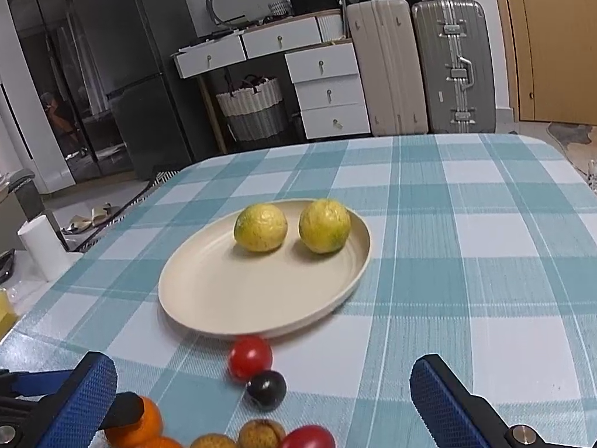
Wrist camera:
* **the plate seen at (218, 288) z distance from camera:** 0.33 m
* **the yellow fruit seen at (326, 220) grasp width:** 0.04 m
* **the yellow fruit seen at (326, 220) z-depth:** 0.30 m
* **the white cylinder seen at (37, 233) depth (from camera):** 0.61 m
